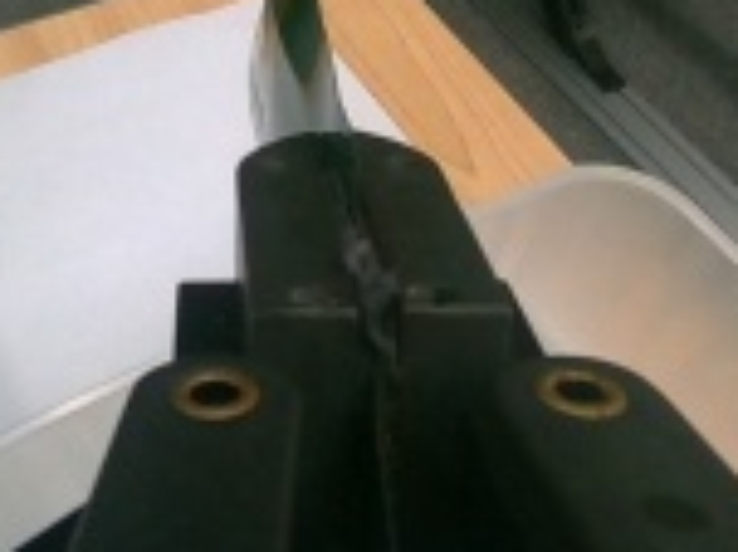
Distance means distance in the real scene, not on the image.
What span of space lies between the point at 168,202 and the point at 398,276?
0.958ft

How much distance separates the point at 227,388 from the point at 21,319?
27.1 centimetres

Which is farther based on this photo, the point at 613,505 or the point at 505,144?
the point at 505,144

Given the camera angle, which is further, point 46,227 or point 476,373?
point 46,227

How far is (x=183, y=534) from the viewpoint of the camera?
2.35 inches

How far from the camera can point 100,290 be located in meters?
0.34

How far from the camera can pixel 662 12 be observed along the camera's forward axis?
4.994ft

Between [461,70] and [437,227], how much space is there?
1.207 ft

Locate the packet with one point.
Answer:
(295, 17)

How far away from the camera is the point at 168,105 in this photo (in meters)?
0.39

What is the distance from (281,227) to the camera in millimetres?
92

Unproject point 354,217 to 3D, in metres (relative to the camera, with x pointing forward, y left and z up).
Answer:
(0.095, 0.002, 0.005)

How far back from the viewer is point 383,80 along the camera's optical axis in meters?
0.44

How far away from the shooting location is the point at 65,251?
1.138 feet

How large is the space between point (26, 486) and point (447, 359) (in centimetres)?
16.4

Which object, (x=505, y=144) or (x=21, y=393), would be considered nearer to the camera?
(x=21, y=393)

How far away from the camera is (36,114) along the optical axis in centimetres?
38.1

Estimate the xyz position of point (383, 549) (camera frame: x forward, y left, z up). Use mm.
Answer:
(83, -1, -20)
